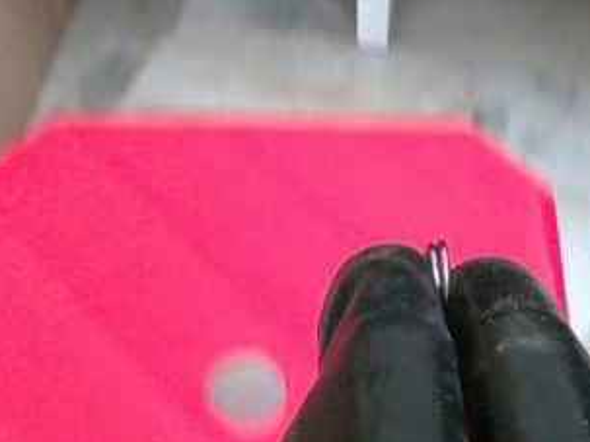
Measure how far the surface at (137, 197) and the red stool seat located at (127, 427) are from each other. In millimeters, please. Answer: 103 millimeters
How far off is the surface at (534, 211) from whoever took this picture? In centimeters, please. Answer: 34.3 centimeters
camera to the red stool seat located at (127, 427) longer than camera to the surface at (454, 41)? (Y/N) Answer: N
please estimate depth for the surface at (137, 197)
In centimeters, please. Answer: 35.6 centimeters
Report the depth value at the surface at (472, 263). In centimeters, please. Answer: 8.7 centimeters
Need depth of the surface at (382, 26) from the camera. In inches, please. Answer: 37.2 inches
